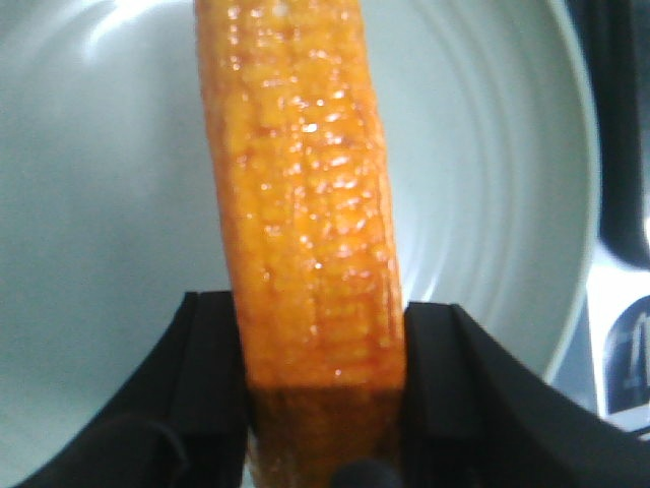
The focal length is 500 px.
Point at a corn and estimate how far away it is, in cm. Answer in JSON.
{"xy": [295, 126], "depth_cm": 8.4}
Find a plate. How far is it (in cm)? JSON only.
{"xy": [109, 226], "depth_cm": 13.1}
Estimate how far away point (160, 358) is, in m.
0.09
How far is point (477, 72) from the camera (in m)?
0.14
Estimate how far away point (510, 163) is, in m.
0.14
